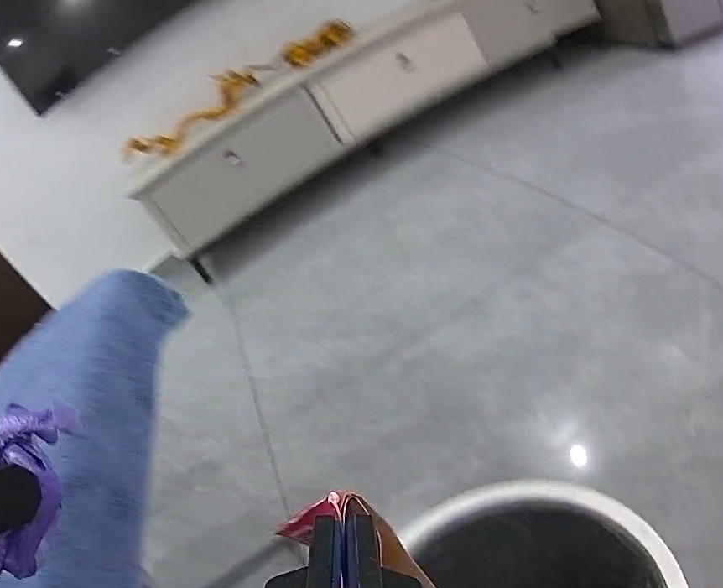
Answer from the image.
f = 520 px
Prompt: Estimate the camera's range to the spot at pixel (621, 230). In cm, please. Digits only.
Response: 90.1

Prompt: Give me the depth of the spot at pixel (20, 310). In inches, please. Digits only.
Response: 90.4

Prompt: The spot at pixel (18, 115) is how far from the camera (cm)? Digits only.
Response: 146.2

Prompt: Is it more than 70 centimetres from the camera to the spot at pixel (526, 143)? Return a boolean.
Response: True

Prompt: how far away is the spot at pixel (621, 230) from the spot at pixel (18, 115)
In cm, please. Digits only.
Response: 184.4

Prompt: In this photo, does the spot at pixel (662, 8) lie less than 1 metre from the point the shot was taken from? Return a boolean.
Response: False

